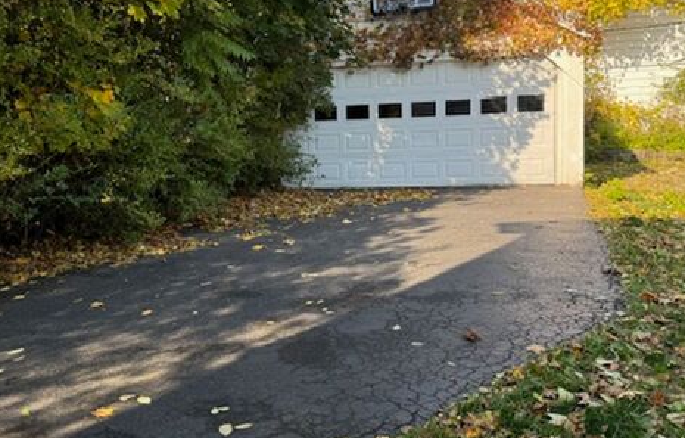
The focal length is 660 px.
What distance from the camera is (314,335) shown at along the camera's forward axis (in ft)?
13.3

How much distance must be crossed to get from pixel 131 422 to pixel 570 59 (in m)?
9.62

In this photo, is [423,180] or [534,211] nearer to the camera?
[534,211]

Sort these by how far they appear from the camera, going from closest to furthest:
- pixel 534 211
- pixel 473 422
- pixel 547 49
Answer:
1. pixel 473 422
2. pixel 534 211
3. pixel 547 49

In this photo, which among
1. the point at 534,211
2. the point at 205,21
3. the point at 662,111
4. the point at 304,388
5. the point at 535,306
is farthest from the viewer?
the point at 662,111

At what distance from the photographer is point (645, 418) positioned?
272cm

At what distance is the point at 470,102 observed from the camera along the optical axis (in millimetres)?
11285

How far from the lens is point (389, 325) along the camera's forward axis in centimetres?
420

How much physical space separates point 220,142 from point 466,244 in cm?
340

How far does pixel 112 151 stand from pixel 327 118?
19.1ft

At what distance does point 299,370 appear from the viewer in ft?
11.5

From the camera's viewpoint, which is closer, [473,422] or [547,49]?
[473,422]

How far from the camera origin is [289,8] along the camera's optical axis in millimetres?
8320

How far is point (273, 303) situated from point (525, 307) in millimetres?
1764

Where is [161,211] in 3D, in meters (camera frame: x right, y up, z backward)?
(-2.19, 0.09, -7.97)

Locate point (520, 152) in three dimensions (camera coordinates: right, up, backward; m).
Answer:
(3.00, 1.12, -11.14)

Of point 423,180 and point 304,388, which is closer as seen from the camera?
point 304,388

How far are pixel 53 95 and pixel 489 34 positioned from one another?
7.50 m

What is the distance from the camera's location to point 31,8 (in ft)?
17.7

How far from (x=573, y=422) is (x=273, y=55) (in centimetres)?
868

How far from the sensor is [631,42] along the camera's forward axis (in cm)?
1524

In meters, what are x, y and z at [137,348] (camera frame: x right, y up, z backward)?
(-1.23, -0.78, -3.97)

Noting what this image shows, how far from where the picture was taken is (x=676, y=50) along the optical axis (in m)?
15.0
